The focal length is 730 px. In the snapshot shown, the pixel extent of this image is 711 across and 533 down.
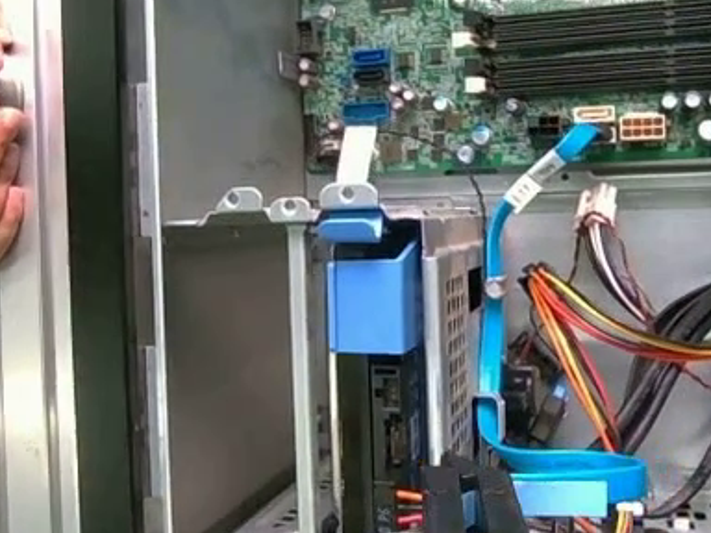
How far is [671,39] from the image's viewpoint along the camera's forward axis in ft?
0.965

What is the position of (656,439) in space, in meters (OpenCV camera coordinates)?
(0.136, 0.078, 0.326)

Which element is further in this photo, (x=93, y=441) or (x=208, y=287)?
(x=208, y=287)

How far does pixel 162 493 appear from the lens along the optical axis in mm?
223

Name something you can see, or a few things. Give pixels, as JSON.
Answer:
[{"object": "blue flat cable", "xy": [554, 474]}]

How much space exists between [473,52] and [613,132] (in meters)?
0.073

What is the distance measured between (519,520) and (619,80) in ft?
0.753

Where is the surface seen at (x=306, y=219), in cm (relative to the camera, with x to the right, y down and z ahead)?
(-1.4, -1.4, 21.1)

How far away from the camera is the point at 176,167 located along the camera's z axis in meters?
0.272

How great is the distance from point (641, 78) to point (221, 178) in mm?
181

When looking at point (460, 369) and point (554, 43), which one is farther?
point (554, 43)

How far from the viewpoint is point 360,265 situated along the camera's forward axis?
206 millimetres

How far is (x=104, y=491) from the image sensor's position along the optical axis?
222 millimetres

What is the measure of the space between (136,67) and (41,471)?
1.068 feet

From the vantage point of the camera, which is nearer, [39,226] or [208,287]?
[208,287]

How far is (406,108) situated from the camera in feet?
1.113

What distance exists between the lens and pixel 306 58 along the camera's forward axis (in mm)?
350

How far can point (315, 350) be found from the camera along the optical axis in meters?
0.223
